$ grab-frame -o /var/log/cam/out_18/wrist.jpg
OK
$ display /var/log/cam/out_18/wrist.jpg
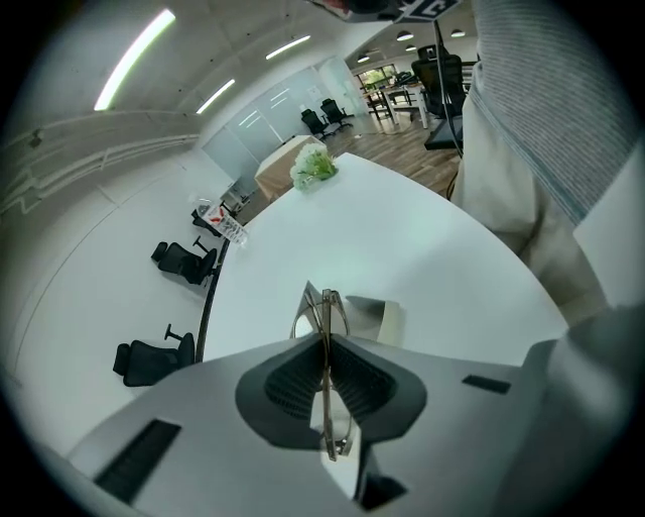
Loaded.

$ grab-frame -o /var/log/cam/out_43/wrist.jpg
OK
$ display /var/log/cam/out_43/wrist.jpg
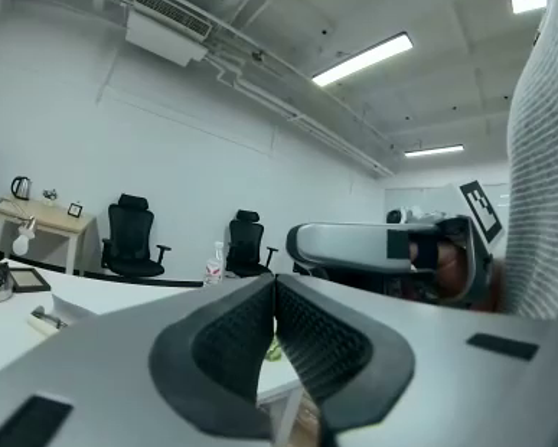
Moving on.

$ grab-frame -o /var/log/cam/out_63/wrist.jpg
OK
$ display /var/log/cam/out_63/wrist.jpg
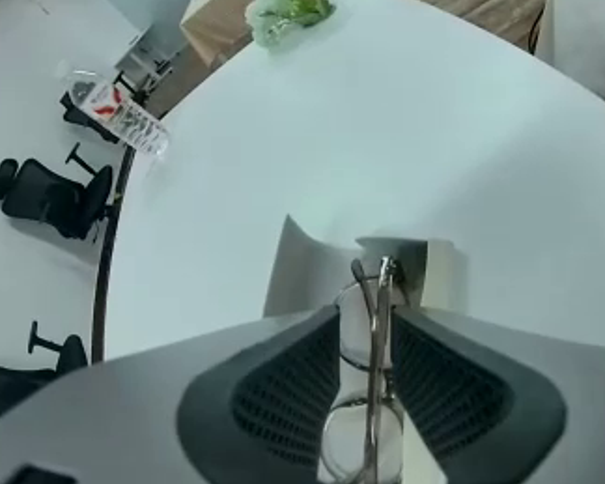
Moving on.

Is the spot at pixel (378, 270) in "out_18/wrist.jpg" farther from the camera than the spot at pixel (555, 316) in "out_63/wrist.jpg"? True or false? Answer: true
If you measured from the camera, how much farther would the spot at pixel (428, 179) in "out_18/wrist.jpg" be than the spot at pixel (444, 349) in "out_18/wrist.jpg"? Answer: 1064mm
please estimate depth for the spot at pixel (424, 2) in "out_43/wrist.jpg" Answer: 1328mm
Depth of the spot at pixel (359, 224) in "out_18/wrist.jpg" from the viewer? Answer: 260mm
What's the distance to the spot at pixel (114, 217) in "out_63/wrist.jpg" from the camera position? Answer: 2230mm
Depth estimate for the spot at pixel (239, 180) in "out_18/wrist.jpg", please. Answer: 4302mm
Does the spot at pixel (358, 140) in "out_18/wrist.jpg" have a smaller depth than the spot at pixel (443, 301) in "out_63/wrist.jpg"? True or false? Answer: false
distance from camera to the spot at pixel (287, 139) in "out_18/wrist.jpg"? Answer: 3792mm
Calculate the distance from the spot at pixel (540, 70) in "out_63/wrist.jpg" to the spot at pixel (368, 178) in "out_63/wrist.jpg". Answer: 172mm
